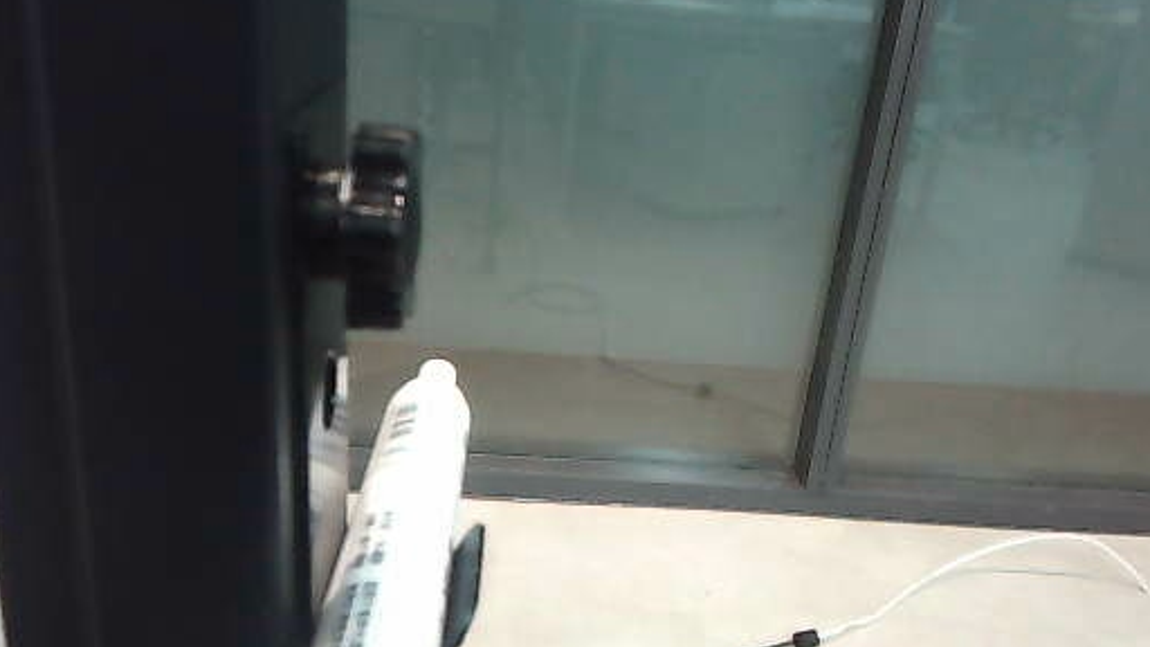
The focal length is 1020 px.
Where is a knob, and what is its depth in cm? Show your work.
Location: (360, 207)
Opposite edges: (361, 126), (361, 326)
Apparent span = 326 - 126 = 200 px
Actual span: about 2.1 cm
Distance = focal length * actual span / apparent span = 1020 * 2.1 / 200 = 10.7 cm
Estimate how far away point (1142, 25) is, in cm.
150.3
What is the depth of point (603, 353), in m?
1.694
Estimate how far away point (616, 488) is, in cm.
176.3
